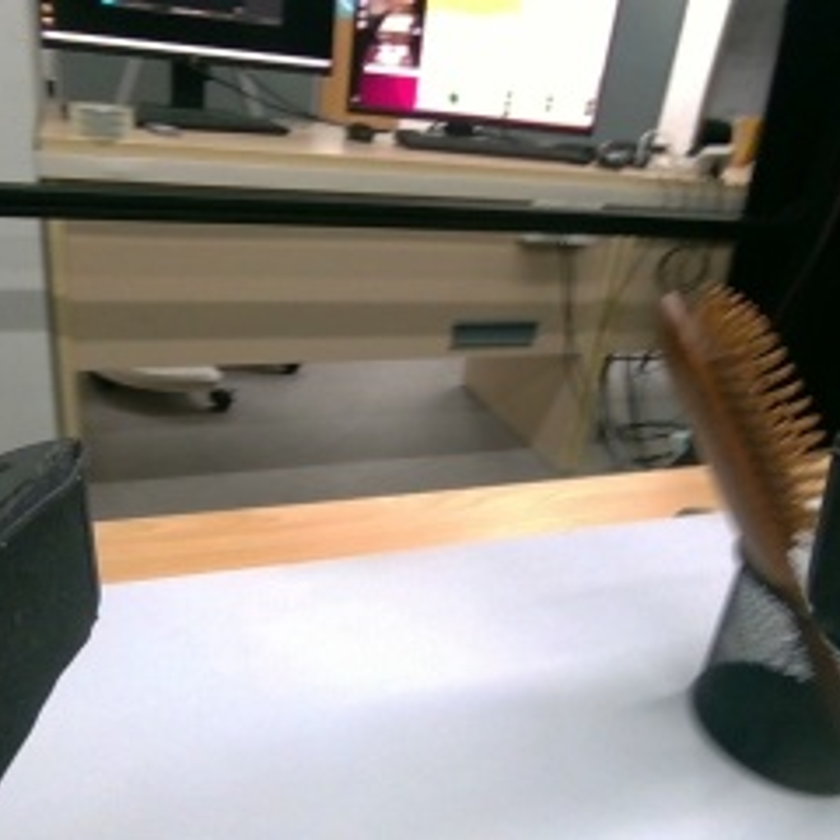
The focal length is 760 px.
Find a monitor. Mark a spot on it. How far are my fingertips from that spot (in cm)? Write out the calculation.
Where the fingertips would meet: pixel (434, 469), depth ~ 11.4 cm
Monitor: pixel (474, 64), depth ~ 173.3 cm
Ahead = object depth - fingertip depth = 173.3 - 11.4 = 161.9 cm
Right of the fingertips ~ 23.0 cm
Down from the fingertips ~ -82.1 cm
Straight-line distance = sqrt(ahead**2 + right**2 + down**2) = sqrt(161.9**2 + 23.0**2 + (-82.1)**2) = 183.0 cm
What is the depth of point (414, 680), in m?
0.391
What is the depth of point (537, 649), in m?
0.423
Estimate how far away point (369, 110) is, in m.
1.732
